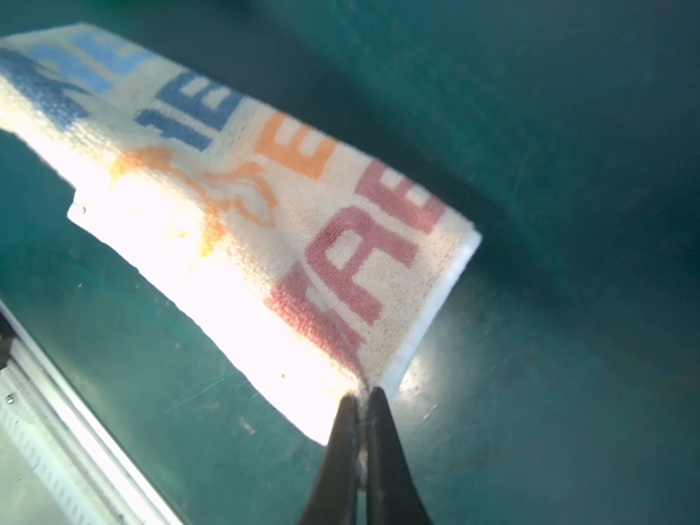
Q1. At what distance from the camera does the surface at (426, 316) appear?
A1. 11.0 cm

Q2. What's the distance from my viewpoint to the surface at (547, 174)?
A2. 13.0 cm

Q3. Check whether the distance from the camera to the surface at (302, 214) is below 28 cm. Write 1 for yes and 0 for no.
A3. 1

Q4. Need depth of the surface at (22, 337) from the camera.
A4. 30.6 cm

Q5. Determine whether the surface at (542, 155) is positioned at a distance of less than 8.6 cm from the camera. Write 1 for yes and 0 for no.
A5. 0

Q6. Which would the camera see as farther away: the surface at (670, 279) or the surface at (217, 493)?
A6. the surface at (217, 493)

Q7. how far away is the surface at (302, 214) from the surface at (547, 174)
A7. 11.0 cm

